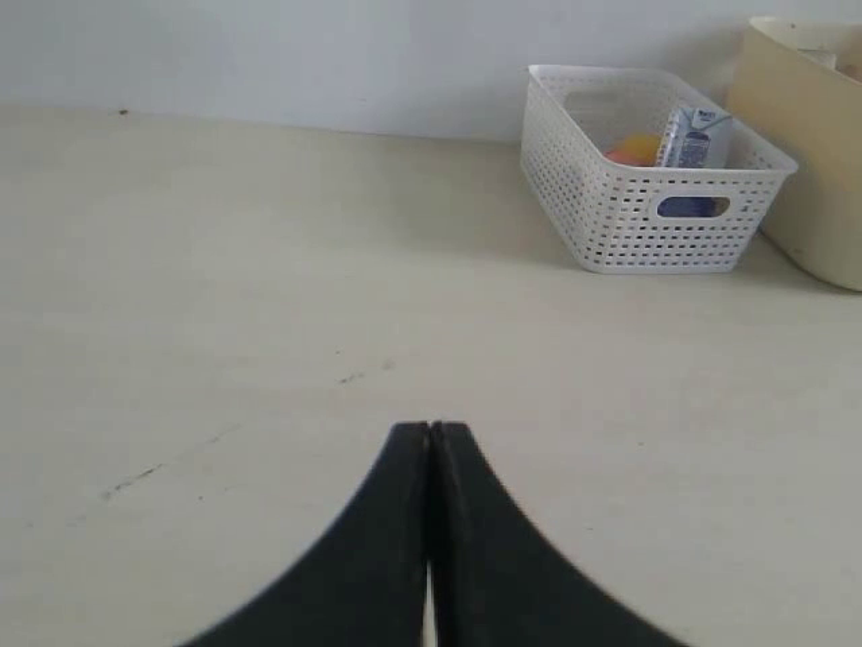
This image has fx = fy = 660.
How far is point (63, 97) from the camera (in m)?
0.635
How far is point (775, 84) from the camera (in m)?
0.537
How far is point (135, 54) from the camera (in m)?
0.612
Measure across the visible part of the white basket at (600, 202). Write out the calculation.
Physical span ~ 21.9 cm
Opposite edges: (522, 166), (784, 178)
Span in the image = sqrt((784 - 522)**2 + (178 - 166)**2) = 262 px
